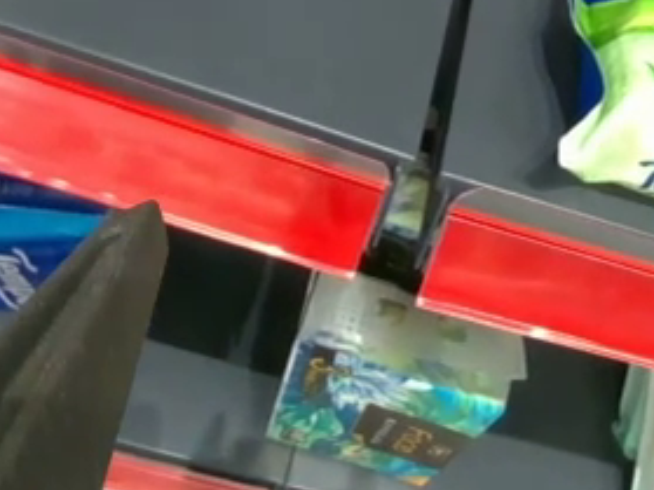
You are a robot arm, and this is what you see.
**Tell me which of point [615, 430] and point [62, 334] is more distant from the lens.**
point [615, 430]

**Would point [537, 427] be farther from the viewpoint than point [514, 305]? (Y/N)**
Y

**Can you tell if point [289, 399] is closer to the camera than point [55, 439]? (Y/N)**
N

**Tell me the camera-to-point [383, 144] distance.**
about 25.9 cm

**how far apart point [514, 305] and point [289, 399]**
about 29.9 cm

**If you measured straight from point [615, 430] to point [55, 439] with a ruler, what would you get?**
about 68.2 cm

